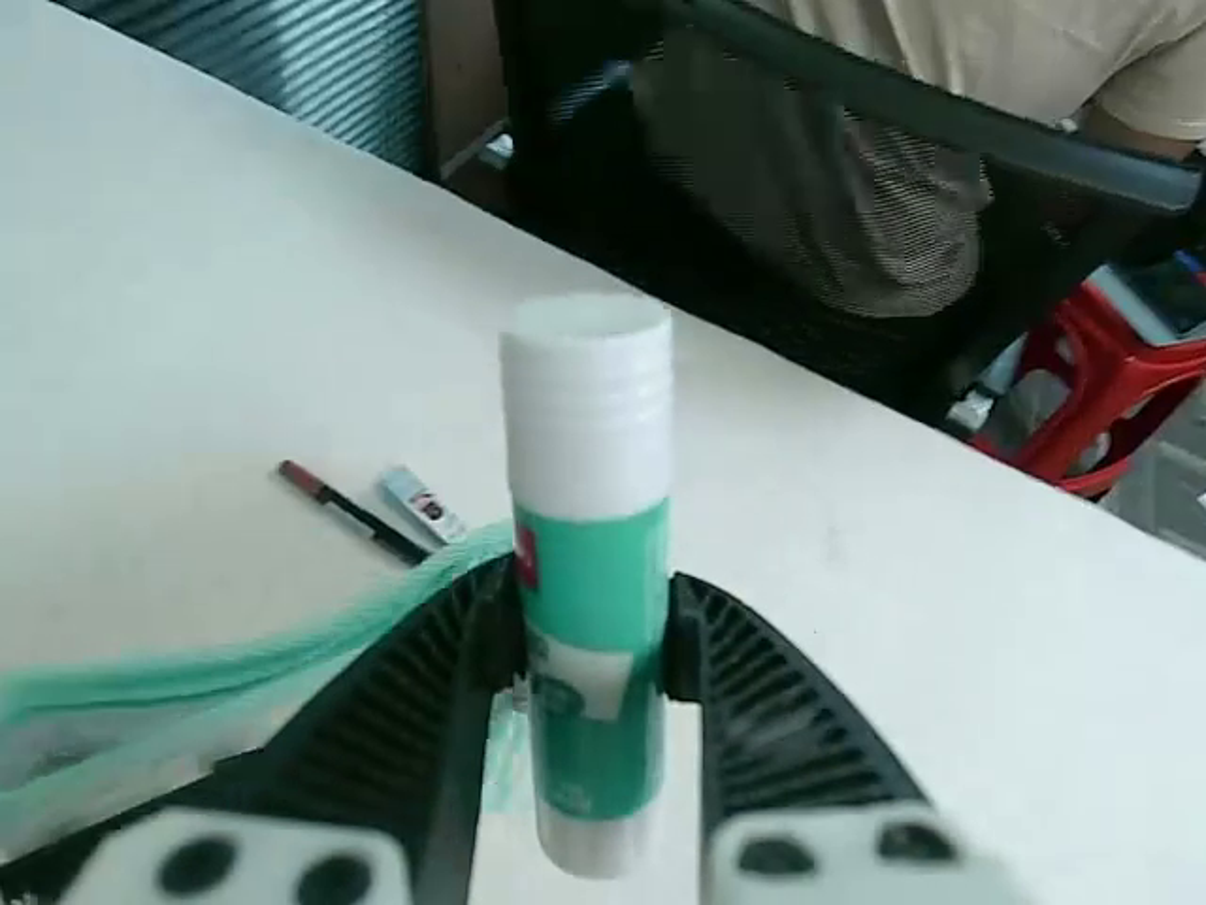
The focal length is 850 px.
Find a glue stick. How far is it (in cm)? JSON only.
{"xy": [605, 410], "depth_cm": 11.2}
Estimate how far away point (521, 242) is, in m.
0.568
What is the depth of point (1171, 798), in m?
0.427
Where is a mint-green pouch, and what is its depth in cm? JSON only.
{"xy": [98, 740], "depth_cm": 33.2}
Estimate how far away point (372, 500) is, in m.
0.435
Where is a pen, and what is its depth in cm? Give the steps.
Location: (315, 489)
Endpoints: (279, 463), (421, 560)
Apparent size = sqrt((421 - 279)^2 + (560 - 463)^2) = 172 px
Real size: about 8.9 cm
Depth = focal length * real size / apparent size = 850 * 8.9 / 172 = 44.0 cm
